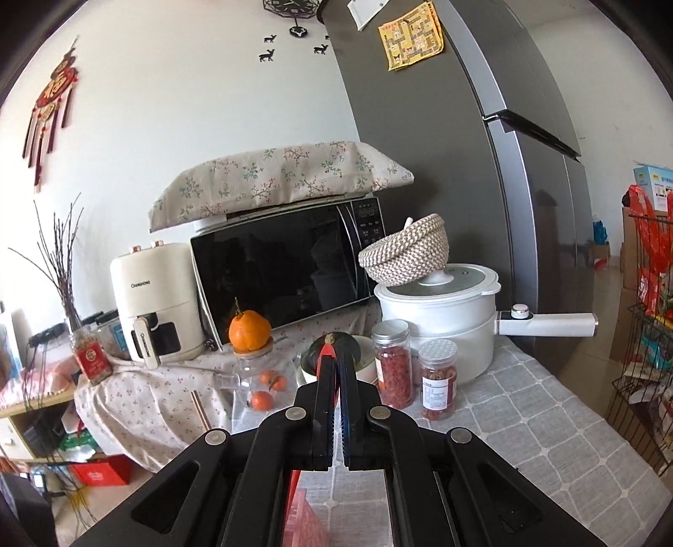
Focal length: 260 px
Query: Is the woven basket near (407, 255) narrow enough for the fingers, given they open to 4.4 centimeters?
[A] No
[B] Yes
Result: [A] No
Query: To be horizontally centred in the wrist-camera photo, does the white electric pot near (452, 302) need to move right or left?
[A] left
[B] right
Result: [A] left
